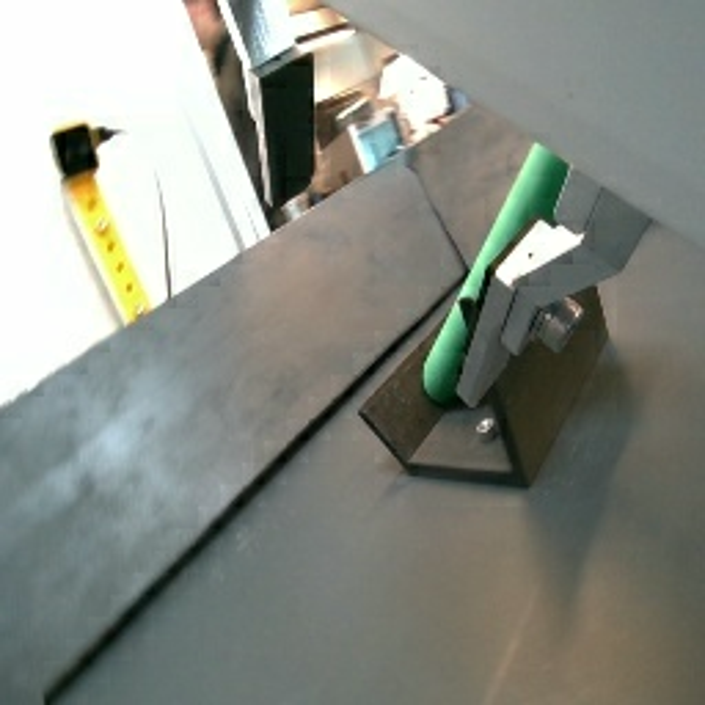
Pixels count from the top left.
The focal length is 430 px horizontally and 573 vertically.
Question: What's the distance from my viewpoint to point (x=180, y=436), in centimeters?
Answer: Approximately 37.5 centimeters

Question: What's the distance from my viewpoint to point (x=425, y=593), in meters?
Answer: Approximately 0.186 meters

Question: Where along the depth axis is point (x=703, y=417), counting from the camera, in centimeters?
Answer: Approximately 18.2 centimeters

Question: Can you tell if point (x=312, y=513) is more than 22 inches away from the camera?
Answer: No

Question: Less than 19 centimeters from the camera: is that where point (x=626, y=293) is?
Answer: No

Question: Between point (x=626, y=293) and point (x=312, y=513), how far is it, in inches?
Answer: Approximately 9.7 inches

